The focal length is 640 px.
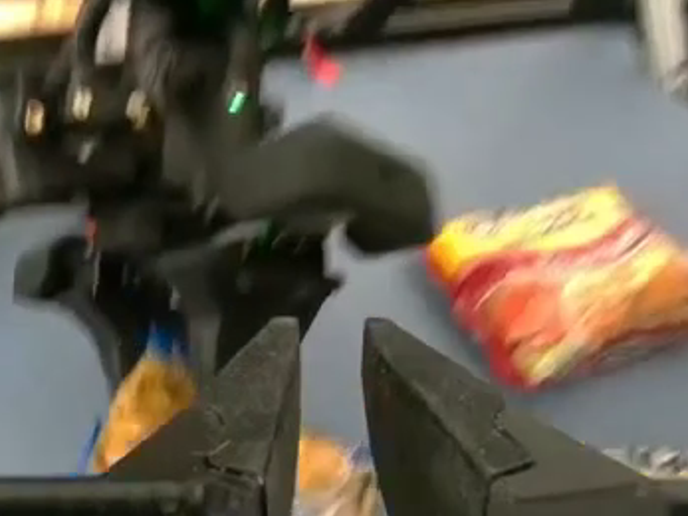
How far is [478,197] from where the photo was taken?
0.42m

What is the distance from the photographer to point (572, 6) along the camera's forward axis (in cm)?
57.9

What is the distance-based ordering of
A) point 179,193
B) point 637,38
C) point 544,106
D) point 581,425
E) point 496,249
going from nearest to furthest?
point 179,193, point 581,425, point 496,249, point 544,106, point 637,38

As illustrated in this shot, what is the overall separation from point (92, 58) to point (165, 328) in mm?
100

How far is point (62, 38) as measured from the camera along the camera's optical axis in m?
0.52

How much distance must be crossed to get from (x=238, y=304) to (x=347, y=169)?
0.205 ft

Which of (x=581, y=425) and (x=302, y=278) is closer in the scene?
(x=302, y=278)

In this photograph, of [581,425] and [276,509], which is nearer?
[276,509]

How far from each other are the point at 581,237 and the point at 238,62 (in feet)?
0.68

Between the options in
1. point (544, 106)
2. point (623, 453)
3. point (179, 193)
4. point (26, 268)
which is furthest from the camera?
point (544, 106)

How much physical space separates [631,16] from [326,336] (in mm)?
428

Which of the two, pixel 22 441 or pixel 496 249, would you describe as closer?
pixel 22 441

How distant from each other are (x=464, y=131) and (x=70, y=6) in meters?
0.38

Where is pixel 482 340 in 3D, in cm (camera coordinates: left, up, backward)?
(-6.8, -4.0, -33.0)

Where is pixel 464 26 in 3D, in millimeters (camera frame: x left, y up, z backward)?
(-103, 200, -560)

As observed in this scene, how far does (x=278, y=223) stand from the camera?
185 mm

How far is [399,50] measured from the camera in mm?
545

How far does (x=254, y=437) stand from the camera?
0.07 meters

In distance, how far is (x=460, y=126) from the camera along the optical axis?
0.48 metres

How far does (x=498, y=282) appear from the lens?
13.12 inches

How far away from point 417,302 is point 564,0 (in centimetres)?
37.3

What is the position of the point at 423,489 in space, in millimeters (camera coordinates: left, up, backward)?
(-9, -27, -78)

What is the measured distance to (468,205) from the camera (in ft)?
1.37
